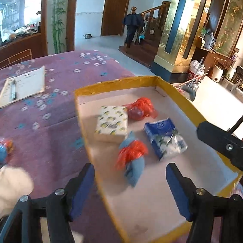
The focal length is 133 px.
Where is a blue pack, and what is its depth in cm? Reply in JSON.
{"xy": [165, 139], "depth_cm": 22.3}
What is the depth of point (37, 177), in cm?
17.0
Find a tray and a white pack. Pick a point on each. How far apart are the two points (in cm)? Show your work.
Tray: at (185, 105), depth ≈ 29.5 cm
White pack: at (111, 122), depth ≈ 23.4 cm
Offset in the image plane ≈ 17.0 cm
Depth offset = 29.5 − 23.4 = 6.1 cm
Straight-line distance = √(offset in the image plane² + depth offset²) = √(17.0² + 6.1²) = 18.1 cm
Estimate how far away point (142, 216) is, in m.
0.161
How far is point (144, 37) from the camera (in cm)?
281.4
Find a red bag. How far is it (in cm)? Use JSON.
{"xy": [141, 109], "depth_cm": 26.2}
